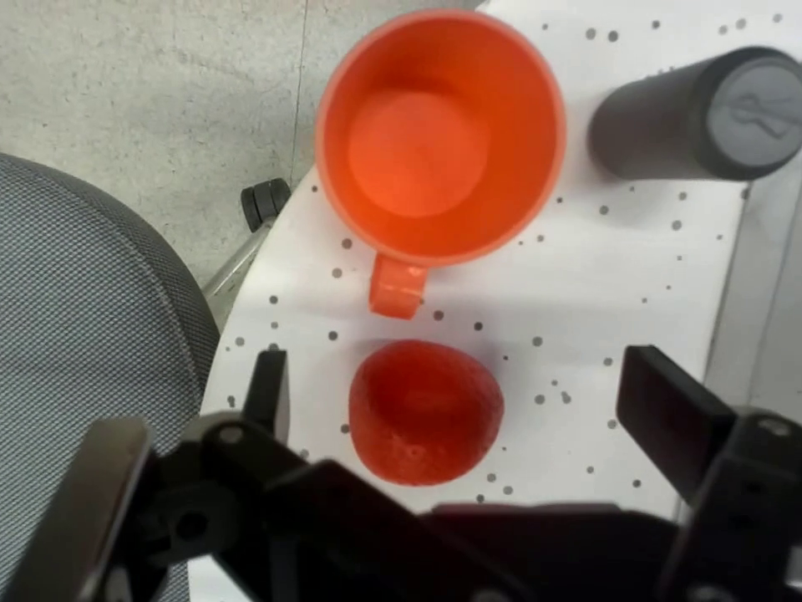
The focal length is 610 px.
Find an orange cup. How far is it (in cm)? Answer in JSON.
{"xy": [440, 118], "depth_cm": 17.9}
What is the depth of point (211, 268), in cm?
73.0
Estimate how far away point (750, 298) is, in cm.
18.9
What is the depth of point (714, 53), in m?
0.18
